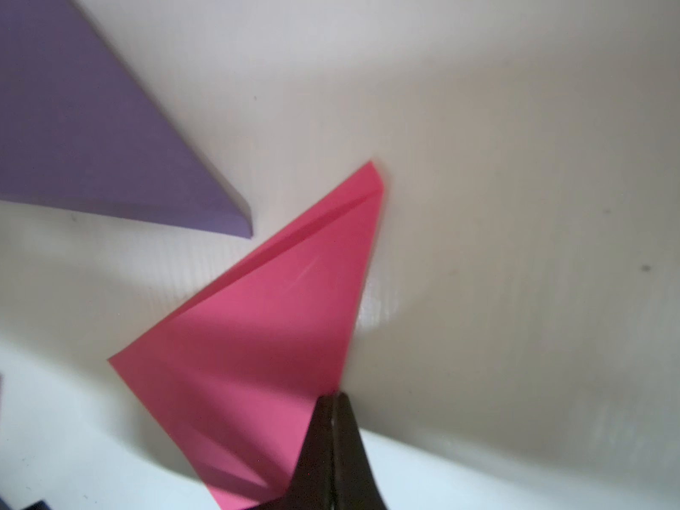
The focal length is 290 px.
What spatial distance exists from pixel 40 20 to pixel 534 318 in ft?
0.543

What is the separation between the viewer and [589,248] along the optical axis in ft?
0.213

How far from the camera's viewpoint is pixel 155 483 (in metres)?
0.150

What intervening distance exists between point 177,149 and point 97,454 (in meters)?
0.181

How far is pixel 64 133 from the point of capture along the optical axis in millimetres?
92

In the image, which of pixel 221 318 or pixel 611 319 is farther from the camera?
pixel 221 318

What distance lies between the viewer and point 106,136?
0.088 meters

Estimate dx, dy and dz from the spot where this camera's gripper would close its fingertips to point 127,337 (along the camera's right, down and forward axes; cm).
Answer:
(-8.8, -1.7, 2.3)

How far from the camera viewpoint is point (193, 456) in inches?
5.19

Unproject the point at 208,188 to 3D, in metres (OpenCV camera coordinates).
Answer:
(-0.040, -0.019, 0.084)

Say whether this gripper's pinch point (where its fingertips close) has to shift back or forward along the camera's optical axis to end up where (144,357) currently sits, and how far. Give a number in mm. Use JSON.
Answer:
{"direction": "forward", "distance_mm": 24}

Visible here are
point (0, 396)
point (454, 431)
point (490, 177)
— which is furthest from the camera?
point (0, 396)

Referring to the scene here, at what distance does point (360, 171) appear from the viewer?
0.072m

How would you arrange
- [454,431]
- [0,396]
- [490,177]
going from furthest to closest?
1. [0,396]
2. [454,431]
3. [490,177]

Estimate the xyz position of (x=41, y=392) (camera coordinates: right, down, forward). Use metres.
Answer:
(-0.171, 0.073, 0.157)

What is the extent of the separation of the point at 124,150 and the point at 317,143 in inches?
2.54

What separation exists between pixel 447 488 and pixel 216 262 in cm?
10.0

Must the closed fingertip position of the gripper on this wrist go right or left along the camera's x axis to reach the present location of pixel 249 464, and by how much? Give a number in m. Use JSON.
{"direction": "left", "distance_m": 0.035}

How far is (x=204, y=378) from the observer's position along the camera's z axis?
0.365 feet

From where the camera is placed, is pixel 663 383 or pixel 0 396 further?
pixel 0 396

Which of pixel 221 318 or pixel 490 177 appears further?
pixel 221 318

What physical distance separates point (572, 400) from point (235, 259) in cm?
9.9

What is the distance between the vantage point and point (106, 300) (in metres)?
0.114

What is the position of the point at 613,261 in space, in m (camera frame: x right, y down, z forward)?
(0.059, 0.001, 0.064)

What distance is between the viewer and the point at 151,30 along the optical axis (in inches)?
2.98

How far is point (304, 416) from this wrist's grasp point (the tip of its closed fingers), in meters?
0.012

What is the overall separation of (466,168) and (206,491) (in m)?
0.172
